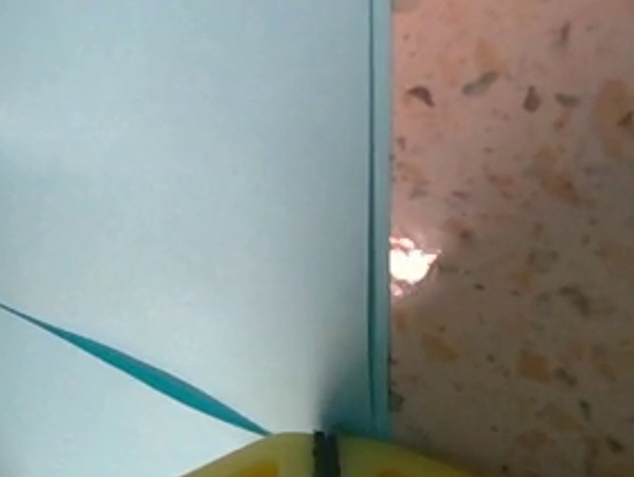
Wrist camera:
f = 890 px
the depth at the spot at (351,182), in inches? 3.2 in
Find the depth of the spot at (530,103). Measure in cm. 6.8 cm
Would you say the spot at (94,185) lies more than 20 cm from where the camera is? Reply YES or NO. NO
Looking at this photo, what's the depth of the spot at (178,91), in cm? 9.1 cm
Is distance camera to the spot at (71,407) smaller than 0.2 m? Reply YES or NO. YES
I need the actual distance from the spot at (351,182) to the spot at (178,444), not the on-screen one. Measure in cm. 4.9 cm
